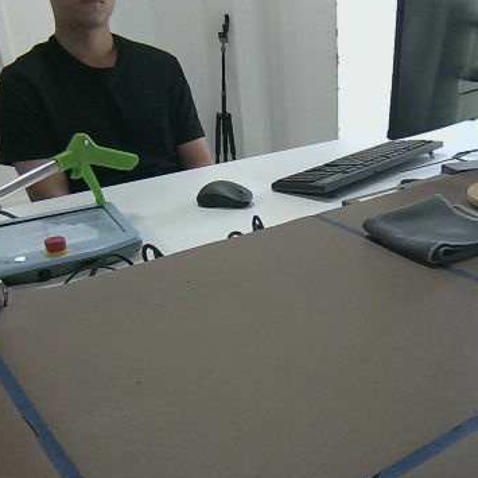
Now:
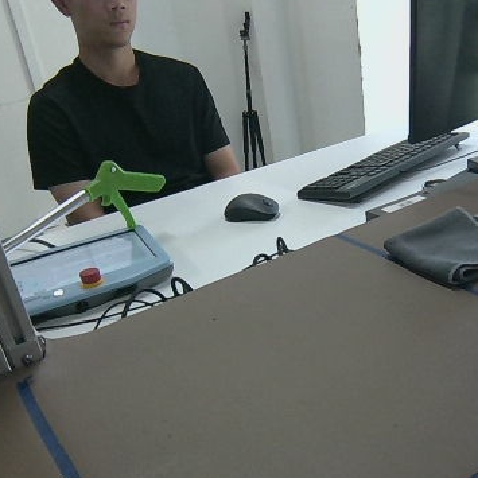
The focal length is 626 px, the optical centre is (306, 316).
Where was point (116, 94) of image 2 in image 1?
[91, 75]
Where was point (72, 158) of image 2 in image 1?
[40, 135]
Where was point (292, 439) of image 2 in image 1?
[268, 390]
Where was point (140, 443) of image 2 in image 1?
[107, 388]
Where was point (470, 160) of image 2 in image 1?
[444, 166]
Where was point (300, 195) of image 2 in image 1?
[274, 188]
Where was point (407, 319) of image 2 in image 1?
[386, 290]
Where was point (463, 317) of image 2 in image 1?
[442, 291]
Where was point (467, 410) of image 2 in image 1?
[448, 371]
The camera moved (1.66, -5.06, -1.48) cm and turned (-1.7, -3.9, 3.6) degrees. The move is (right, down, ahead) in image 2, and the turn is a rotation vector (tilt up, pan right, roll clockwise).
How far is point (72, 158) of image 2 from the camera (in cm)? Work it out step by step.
In image 1: (40, 135)
Lens distortion: small
Corrected for the turn = (40, 135) rotated by (1.7, 3.9, -3.6) degrees = (76, 135)
Shift in y = 135 - 158 = -23 px
Pixels from centre = 135 - 316 = -181 px
Depth = (focal length * move down - pixels from centre * move ahead) / shift = (626 * (-5.06) - (-181) * (-1.48)) / (-23) = (-3167.56 - 267.88) / (-23) = -3435.44 / (-23) = 149.4 cm
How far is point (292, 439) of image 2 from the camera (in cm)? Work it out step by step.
In image 1: (268, 390)
Lens distortion: small
Corrected for the turn = (268, 390) rotated by (1.7, 3.9, -3.6) degrees = (315, 372)
Shift in y = 372 - 439 = -67 px
Pixels from centre = 372 - 316 = 56 px
Depth = (focal length * move down - pixels from centre * move ahead) / shift = (626 * (-5.06) - 56 * (-1.48)) / (-67) = (-3167.56 - (-82.88)) / (-67) = -3084.68 / (-67) = 46.0 cm
